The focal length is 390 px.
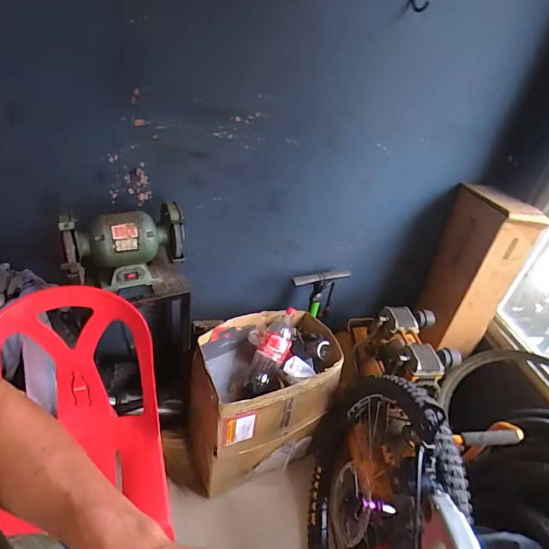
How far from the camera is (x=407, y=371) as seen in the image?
116.8cm

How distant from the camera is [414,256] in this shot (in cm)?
147.3

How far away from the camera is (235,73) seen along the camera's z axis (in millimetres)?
875

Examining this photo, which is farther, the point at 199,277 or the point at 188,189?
the point at 199,277

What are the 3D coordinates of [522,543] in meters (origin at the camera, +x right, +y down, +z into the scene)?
(0.526, 0.573, 0.881)

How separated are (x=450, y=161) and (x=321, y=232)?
1.519 ft

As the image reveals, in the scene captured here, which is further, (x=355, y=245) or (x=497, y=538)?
(x=355, y=245)

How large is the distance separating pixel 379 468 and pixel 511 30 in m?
1.290

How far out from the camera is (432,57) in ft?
3.561

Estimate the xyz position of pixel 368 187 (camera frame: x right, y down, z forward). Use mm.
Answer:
(307, -289, 1320)

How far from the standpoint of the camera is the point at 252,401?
108.4 cm

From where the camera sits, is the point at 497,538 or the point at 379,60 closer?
the point at 497,538

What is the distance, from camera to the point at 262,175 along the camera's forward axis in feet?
3.813

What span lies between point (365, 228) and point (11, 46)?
1092mm

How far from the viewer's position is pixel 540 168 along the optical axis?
117.8 centimetres

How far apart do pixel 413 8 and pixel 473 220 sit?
65.7cm

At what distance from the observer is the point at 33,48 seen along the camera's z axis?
734 millimetres

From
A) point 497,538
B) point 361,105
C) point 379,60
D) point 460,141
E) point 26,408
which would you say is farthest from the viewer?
point 460,141

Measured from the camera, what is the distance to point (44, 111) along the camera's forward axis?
909 millimetres

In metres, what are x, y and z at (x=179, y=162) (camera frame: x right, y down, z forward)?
(-0.267, -0.315, 1.084)

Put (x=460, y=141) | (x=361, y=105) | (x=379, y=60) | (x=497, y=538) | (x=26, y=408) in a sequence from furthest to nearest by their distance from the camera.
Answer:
(x=460, y=141) > (x=361, y=105) > (x=379, y=60) > (x=497, y=538) > (x=26, y=408)

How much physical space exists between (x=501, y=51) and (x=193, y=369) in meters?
1.283

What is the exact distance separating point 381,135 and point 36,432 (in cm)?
117.8
